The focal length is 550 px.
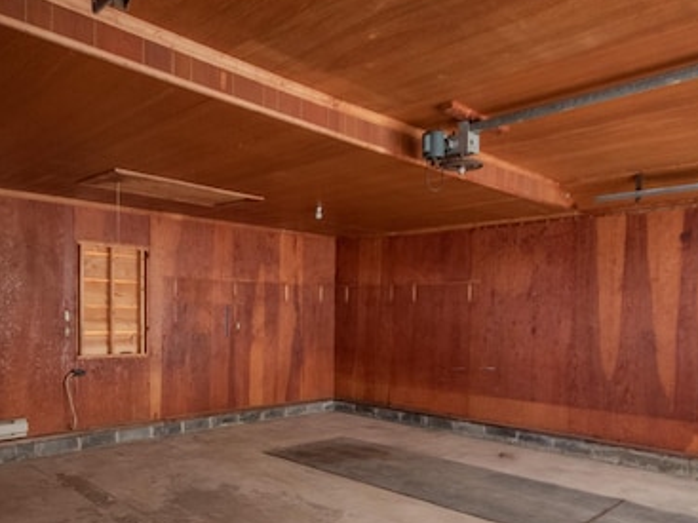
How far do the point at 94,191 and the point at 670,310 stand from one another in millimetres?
5911

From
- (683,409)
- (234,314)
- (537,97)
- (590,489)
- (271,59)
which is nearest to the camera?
(271,59)

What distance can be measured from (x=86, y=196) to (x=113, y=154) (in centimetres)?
185

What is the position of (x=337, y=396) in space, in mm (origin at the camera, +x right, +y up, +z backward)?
(-208, -2173, -8573)

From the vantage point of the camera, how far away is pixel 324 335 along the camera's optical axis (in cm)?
855

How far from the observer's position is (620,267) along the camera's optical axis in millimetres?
6201

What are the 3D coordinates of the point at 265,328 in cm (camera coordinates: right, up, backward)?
(-122, -97, -767)

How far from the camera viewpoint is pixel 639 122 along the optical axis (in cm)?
377

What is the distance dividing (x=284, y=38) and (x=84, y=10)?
873 millimetres

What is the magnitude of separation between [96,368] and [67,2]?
4477mm

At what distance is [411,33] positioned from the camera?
8.57 ft

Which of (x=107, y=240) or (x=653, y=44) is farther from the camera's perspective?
(x=107, y=240)

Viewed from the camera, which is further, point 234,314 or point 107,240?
point 234,314

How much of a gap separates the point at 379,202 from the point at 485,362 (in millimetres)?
2657

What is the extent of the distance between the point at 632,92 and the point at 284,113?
72.2 inches

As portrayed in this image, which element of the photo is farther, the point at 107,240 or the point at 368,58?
the point at 107,240

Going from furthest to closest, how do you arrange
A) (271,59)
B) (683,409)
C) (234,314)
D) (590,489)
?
(234,314), (683,409), (590,489), (271,59)

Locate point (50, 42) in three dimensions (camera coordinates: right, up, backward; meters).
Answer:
(-1.25, 0.90, -2.29)

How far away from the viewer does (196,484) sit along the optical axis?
4442mm

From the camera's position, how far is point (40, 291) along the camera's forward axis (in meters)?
5.43

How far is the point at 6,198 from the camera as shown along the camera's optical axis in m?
5.29

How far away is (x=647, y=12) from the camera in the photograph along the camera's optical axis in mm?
2502

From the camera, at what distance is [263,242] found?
770 centimetres
